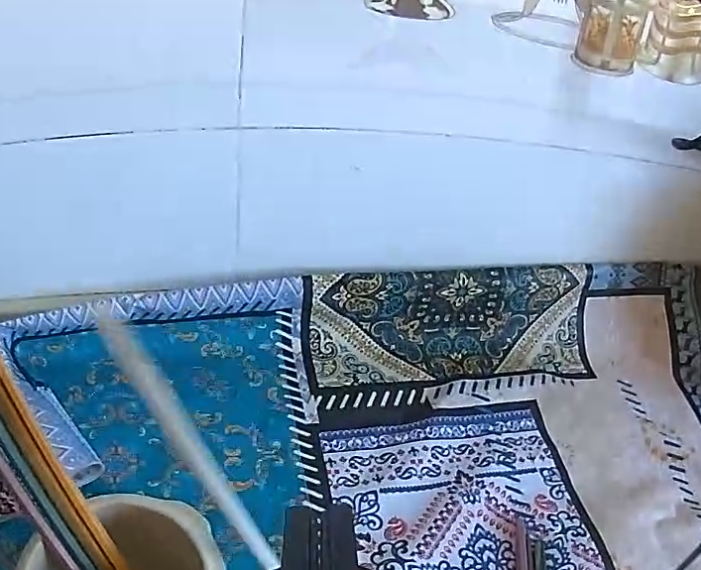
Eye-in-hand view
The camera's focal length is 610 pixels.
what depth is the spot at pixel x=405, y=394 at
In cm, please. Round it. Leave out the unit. 44
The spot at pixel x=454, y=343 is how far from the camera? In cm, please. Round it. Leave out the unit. 49
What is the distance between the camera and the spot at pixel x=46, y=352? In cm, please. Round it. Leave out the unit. 41
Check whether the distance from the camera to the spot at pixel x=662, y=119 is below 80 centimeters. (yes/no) yes
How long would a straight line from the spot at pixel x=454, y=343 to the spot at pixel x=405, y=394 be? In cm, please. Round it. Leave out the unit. 7
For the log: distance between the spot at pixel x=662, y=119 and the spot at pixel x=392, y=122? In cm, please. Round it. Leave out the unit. 22
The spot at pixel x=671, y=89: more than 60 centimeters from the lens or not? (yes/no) no
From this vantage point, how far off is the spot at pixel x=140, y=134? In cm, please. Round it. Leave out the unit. 36
